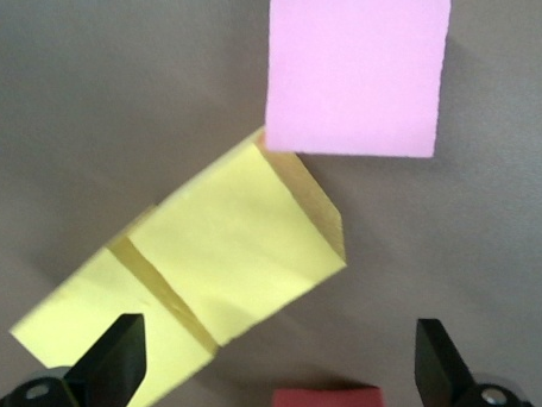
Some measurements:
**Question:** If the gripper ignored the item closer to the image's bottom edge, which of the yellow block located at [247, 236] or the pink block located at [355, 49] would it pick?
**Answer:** The pink block

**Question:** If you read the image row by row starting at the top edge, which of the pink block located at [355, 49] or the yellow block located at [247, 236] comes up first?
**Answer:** The pink block

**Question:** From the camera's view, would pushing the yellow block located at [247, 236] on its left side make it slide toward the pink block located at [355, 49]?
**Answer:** Yes

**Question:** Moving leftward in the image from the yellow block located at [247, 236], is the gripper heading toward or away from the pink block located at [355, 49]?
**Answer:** Away from

